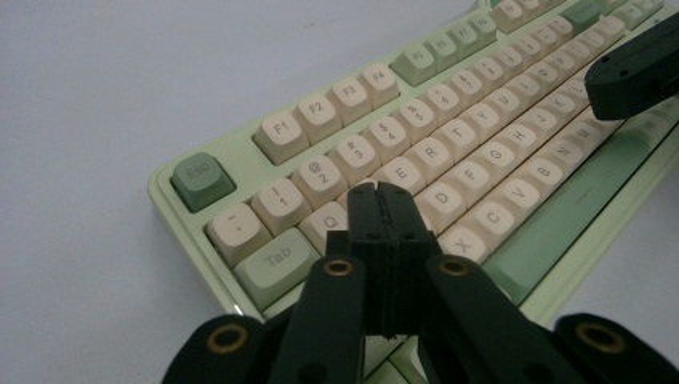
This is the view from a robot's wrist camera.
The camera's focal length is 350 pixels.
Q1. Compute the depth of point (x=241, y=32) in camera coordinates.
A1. 9.6 inches

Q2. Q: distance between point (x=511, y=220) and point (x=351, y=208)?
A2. 3.2 inches

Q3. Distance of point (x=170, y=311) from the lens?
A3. 5.4 inches

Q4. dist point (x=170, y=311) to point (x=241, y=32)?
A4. 7.6 inches

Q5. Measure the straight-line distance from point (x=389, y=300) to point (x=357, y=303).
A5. 0.8 inches

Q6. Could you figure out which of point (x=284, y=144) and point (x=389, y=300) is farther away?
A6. point (x=284, y=144)

